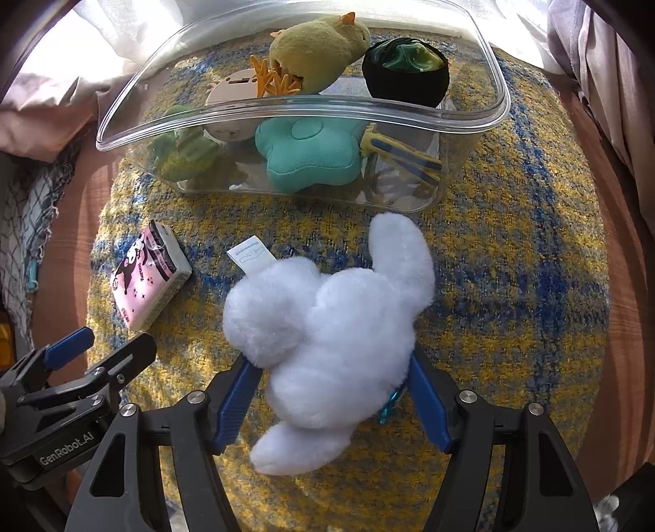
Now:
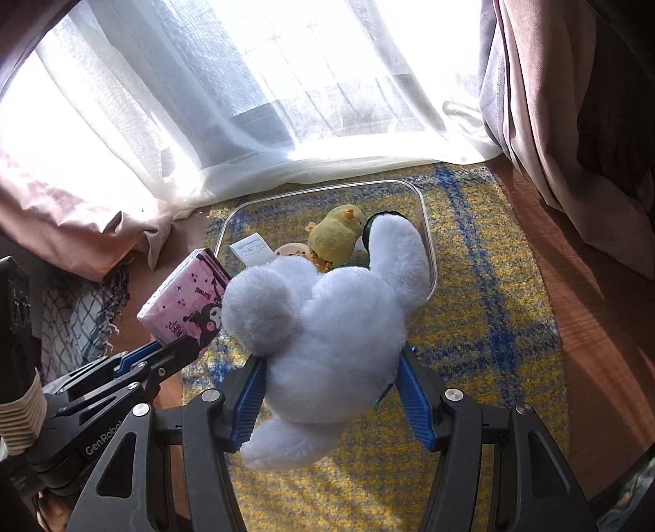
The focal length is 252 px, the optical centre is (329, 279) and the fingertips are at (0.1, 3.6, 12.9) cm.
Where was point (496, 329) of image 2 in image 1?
[548, 264]
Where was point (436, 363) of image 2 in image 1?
[453, 289]
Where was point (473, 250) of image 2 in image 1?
[526, 142]
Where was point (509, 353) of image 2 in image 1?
[557, 310]
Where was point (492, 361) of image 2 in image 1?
[534, 314]
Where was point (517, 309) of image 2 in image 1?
[574, 248]
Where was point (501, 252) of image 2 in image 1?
[561, 164]
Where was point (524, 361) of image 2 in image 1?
[571, 329]
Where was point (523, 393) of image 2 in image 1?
[558, 378]
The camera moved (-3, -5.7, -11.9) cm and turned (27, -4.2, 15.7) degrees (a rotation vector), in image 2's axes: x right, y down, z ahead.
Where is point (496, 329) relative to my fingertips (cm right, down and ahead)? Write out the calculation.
Match in image 1: (548, 264)
Lens distortion: too large to triangulate
Estimated depth ~ 22.5 cm
Right of the camera ~ 18.1 cm
Down from the camera ~ 5.4 cm
Offset = (right, down, depth) - fingertips = (18.1, 5.4, 22.5) - (0.1, 3.6, 12.9) = (18.0, 1.8, 9.6) cm
Is that point where the fingertips would close? no
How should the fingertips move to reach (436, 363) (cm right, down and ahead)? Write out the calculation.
Match in image 1: (453, 289)
Lens distortion: too large to triangulate
Estimated depth ~ 23.4 cm
Right of the camera ~ 11.1 cm
Down from the camera ~ 8.7 cm
Offset = (right, down, depth) - fingertips = (11.1, 8.7, 23.4) - (0.1, 3.6, 12.9) = (11.0, 5.1, 10.5) cm
Is that point where the fingertips would close? no
